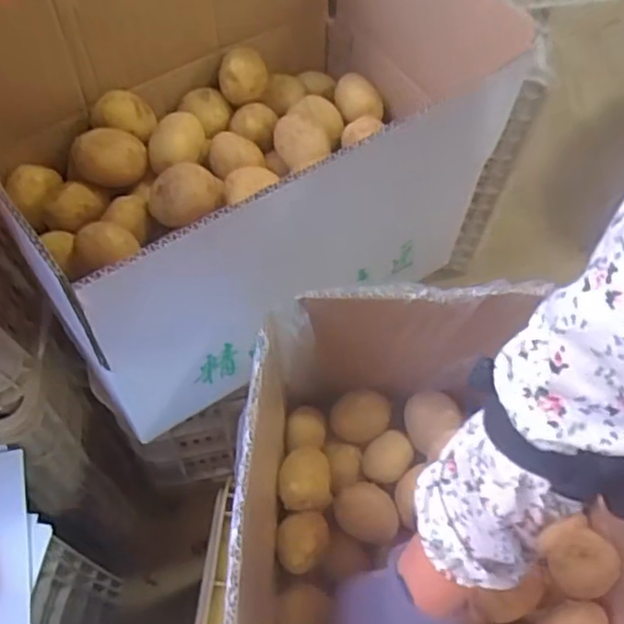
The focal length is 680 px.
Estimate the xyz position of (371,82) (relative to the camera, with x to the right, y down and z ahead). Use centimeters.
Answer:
(6.1, -23.3, 74.0)

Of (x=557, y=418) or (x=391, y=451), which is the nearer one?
(x=557, y=418)

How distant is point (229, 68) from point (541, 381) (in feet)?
1.599

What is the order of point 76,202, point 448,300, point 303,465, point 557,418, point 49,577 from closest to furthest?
point 557,418 → point 448,300 → point 303,465 → point 76,202 → point 49,577

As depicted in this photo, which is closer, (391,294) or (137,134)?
(391,294)

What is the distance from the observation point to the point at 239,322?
584 millimetres

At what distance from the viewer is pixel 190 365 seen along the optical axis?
0.595 m

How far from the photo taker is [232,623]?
14.58 inches

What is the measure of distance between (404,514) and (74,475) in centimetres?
51.8

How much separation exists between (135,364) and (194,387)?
0.328ft

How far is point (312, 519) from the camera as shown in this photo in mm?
550

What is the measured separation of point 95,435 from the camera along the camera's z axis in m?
1.047

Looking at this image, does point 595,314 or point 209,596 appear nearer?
point 595,314

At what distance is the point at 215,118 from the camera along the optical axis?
27.75 inches

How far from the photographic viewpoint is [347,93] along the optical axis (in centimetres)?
73.2

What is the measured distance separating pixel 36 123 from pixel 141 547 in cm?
74.1

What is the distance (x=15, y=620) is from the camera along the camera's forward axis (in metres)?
0.629

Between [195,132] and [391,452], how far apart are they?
0.340 m

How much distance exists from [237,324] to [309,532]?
7.34 inches

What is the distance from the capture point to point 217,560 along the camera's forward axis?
675 millimetres

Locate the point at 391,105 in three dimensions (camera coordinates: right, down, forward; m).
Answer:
(0.081, -0.210, 0.741)

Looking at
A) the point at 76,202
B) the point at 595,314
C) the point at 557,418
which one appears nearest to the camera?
the point at 595,314

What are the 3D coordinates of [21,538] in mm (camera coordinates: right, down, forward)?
(-301, 235, 669)
